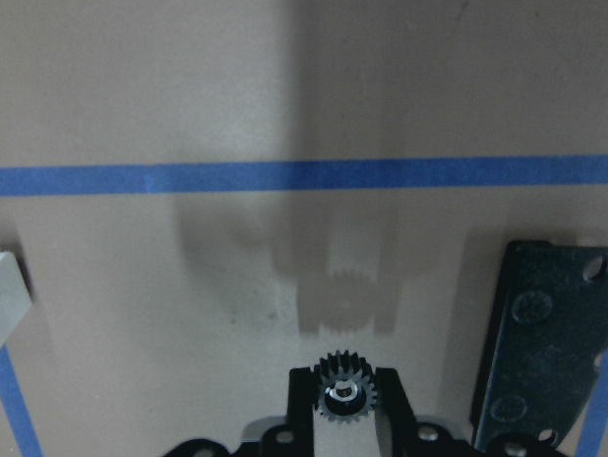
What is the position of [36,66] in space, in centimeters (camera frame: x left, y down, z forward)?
(8.1, -4.9, 13.8)

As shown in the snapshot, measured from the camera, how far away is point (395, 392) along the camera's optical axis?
5.27 inches

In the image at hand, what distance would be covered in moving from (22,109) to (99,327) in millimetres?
81

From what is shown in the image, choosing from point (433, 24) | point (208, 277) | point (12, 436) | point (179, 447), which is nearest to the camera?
point (179, 447)

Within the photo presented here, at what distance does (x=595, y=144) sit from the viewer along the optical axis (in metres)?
0.15

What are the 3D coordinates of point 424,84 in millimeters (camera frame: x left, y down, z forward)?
(-37, -44, 140)

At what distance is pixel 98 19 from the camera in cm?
13.4

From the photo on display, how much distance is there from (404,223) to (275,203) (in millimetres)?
45

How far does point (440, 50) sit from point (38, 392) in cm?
19.6

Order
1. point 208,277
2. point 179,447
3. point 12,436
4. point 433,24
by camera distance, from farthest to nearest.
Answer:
point 12,436
point 208,277
point 433,24
point 179,447

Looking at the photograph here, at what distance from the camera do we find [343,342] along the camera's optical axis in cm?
17.5

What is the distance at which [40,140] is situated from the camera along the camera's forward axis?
14.7 centimetres

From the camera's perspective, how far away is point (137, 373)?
0.18 metres

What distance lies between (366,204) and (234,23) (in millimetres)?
69

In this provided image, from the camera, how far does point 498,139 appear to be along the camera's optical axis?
146mm

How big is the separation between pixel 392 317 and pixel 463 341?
0.099 ft

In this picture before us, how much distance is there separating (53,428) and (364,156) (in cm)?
17.1

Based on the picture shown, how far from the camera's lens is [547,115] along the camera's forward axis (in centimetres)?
14.3

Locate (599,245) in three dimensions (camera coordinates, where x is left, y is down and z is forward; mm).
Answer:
(-104, 6, 159)

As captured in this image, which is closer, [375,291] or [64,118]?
[64,118]

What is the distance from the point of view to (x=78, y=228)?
0.16 metres

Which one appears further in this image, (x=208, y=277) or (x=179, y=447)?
(x=208, y=277)

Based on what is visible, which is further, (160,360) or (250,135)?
(160,360)
